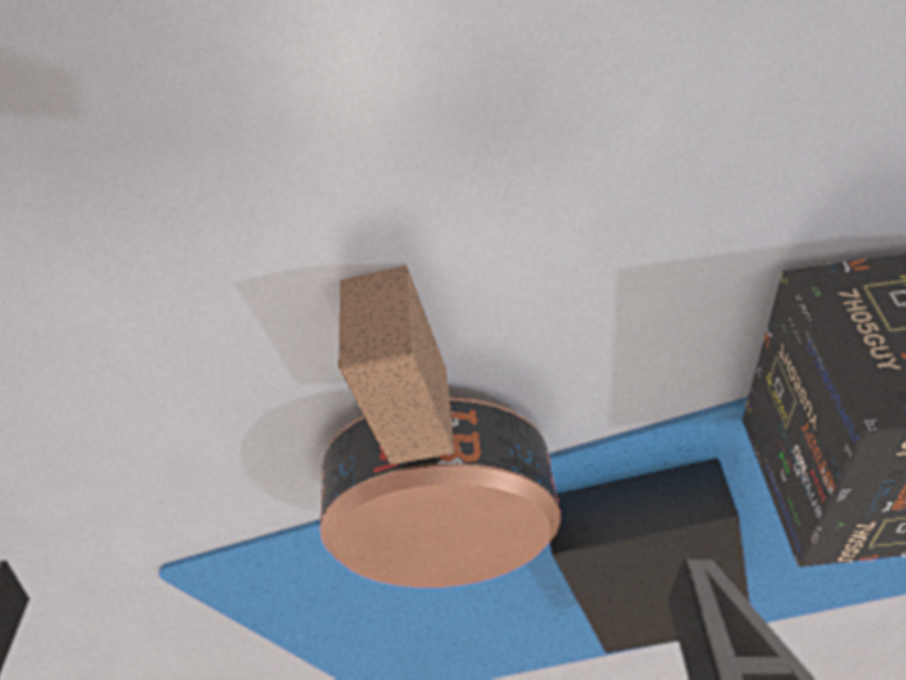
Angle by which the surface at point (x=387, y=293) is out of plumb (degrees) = 0
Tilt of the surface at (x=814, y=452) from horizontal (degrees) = 90
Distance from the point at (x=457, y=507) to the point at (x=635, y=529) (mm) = 85
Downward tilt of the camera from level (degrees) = 41
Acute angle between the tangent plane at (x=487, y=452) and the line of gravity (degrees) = 0
